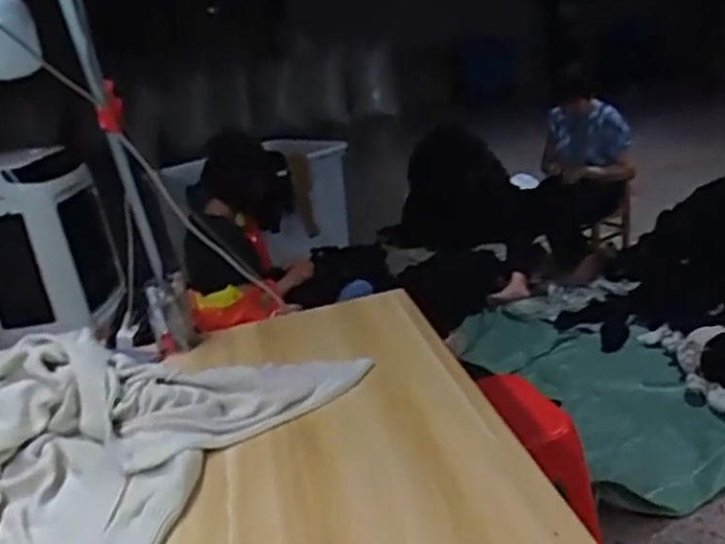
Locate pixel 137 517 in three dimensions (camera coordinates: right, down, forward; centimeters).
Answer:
(-30.3, 33.4, 101.9)

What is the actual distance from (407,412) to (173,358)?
0.595 metres

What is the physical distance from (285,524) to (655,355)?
199.1cm

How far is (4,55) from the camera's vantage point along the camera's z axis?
1.261m

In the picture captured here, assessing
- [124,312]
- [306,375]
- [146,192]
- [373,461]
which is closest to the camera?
[373,461]

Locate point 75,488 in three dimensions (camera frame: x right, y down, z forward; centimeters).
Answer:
(-40.9, 31.1, 108.5)

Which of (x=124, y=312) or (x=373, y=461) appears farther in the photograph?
(x=124, y=312)

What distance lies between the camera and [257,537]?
36.25 inches

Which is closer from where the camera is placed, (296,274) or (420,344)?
(420,344)

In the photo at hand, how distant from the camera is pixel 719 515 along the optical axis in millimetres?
1757

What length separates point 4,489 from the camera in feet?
3.616

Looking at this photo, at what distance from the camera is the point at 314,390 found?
50.49 inches

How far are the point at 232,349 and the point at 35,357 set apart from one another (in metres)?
0.431

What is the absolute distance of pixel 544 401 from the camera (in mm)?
1541

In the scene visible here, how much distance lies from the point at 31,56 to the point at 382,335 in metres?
0.758

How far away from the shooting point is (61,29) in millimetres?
1373

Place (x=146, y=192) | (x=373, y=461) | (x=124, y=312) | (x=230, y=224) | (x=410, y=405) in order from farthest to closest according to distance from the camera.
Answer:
(x=230, y=224) → (x=124, y=312) → (x=146, y=192) → (x=410, y=405) → (x=373, y=461)

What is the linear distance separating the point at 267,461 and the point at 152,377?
0.279m

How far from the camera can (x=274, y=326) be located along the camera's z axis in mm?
1584

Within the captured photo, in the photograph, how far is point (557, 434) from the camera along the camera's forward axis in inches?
56.39

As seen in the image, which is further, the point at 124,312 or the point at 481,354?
the point at 481,354

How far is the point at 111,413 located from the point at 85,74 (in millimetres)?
637

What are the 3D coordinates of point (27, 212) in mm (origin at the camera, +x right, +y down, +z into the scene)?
(-1051, -186, 2415)
